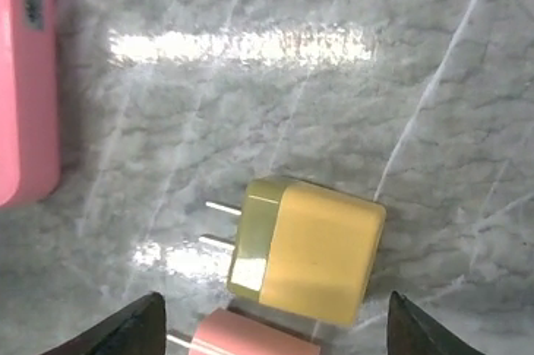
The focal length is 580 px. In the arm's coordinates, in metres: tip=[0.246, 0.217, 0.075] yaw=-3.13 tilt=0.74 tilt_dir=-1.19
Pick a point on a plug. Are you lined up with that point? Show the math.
Plug: at (303, 250)
Spot straight below the gripper: (314, 274)
Gap right in the image ≈ -0.004 m
Gap up in the image ≈ 0.008 m
Image right, in the arm's axes = (cos(yaw), sin(yaw)) = (cos(-3.13), sin(-3.13)) = (-1.000, -0.012)
Image up, in the arm's axes = (-sin(yaw), cos(yaw)) = (0.012, -1.000)
Move = gap right × image right + gap up × image up = -0.004 × (-1.000, -0.012) + 0.008 × (0.012, -1.000) = (0.004, -0.008) m
Target = tip + move = (0.246, 0.217) + (0.004, -0.008) = (0.250, 0.209) m
Distance to move = √(0.004² + (-0.008)²) = 0.009 m
Lined up (within 0.02 m)? 0.009 < 0.02, so yes
